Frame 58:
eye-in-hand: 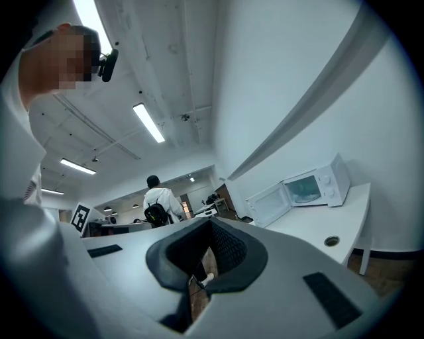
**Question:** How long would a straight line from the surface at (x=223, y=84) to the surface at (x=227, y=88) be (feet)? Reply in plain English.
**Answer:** approx 0.5 feet

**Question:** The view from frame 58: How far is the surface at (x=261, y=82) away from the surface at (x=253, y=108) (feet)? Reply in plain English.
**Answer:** 1.1 feet

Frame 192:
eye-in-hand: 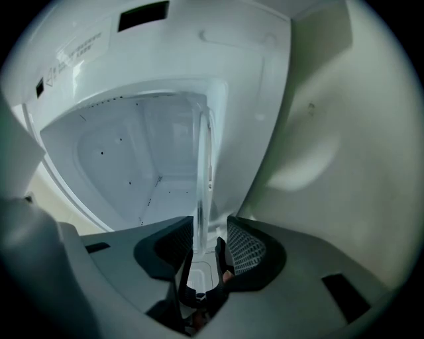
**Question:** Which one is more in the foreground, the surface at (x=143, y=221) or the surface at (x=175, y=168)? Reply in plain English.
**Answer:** Closer: the surface at (x=143, y=221)

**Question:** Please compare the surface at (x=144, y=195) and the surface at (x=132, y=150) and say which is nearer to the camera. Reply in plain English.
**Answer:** The surface at (x=132, y=150) is nearer.

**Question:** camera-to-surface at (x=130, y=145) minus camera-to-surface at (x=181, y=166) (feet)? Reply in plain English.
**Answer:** Looks like -0.5 feet.

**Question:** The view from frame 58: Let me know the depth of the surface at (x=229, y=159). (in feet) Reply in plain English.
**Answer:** It's about 8.2 feet away.

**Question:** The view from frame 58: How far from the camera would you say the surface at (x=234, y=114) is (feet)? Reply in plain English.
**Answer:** It's about 4.9 feet away.

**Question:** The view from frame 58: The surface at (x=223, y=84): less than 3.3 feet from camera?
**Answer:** No

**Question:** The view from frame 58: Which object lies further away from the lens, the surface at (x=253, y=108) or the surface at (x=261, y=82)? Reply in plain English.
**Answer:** The surface at (x=253, y=108).

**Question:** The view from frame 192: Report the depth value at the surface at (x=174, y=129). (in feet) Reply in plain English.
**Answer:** 0.9 feet, roughly.

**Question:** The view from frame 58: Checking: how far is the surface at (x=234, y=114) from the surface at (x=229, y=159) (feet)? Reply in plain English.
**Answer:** Close to 3.9 feet.

